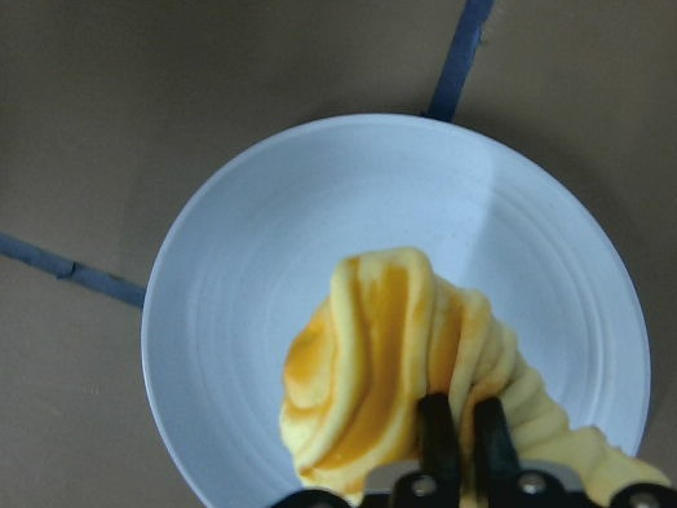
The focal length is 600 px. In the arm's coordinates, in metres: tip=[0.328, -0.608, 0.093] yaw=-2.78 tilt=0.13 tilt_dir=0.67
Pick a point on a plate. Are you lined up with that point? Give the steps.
Plate: pixel (246, 283)
Spot straight below the gripper: (474, 326)
Error right in the image ≈ -0.095 m
Error up in the image ≈ 0.019 m
Image right, in the arm's axes = (cos(yaw), sin(yaw)) = (cos(-2.78), sin(-2.78)) = (-0.935, -0.354)
Image up, in the arm's axes = (-sin(yaw), cos(yaw)) = (0.354, -0.935)
Move = error right × image right + error up × image up = -0.095 × (-0.935, -0.354) + 0.019 × (0.354, -0.935) = (0.096, 0.016) m
Target = tip + move = (0.328, -0.608) + (0.096, 0.016) = (0.424, -0.592) m
Length of the move = √(0.096² + 0.016²) = 0.097 m
Lined up (within 0.02 m)? 0.097 ≥ 0.02, so no
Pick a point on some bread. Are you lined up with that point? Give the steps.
Bread: pixel (388, 375)
Spot straight below the gripper: (474, 326)
Error right in the image ≈ -0.016 m
Error up in the image ≈ 0.022 m (as if seen from straight overhead; perspective puts the point's pixel below the landing spot)
Image right, in the arm's axes = (cos(yaw), sin(yaw)) = (cos(-2.78), sin(-2.78)) = (-0.935, -0.354)
Image up, in the arm's axes = (-sin(yaw), cos(yaw)) = (0.354, -0.935)
Move = error right × image right + error up × image up = -0.016 × (-0.935, -0.354) + 0.022 × (0.354, -0.935) = (0.023, -0.015) m
Target = tip + move = (0.328, -0.608) + (0.023, -0.015) = (0.351, -0.623) m
Length of the move = √(0.023² + (-0.015)²) = 0.027 m
Lined up (within 0.02 m)? 0.027 ≥ 0.02, so no
